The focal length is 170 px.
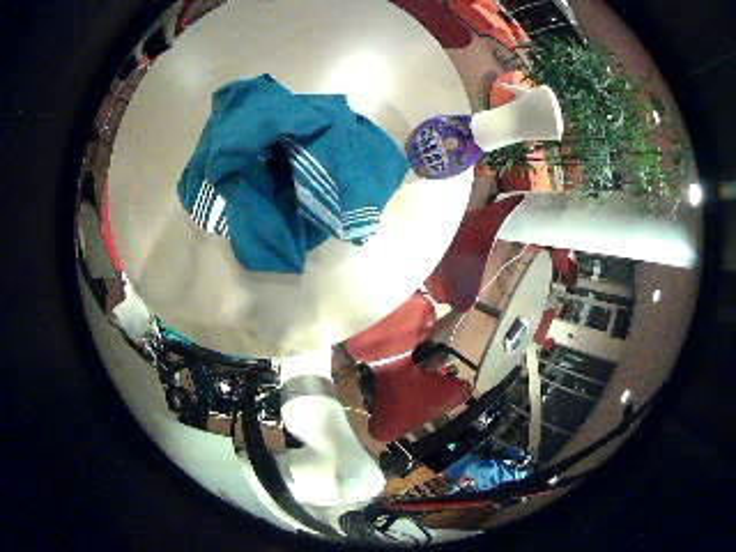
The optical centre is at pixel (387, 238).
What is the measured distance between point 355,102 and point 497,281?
2.542m

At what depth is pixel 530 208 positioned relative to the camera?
1.287 m

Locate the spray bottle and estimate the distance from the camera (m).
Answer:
(488, 129), 0.170 m

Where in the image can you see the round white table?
[346,70]

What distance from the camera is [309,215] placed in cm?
18.8

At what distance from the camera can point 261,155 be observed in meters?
0.149

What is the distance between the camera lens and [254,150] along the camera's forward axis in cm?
11.8

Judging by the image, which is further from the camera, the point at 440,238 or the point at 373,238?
the point at 440,238

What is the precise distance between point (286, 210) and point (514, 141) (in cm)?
28.8

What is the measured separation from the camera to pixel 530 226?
1294 millimetres

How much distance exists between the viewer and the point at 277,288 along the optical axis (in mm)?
228

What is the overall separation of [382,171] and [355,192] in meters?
0.069

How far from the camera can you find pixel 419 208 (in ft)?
1.108

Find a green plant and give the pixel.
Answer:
[599,104]

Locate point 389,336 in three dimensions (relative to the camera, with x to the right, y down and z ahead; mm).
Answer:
(-4, 530, 769)

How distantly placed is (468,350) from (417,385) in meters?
1.859

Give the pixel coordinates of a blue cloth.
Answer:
(288, 173)

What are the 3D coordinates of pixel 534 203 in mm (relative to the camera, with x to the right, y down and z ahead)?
(1295, -233, 1259)

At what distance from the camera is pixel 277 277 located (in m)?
0.228

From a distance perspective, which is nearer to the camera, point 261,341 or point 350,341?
point 261,341

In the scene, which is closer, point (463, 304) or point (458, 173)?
point (458, 173)
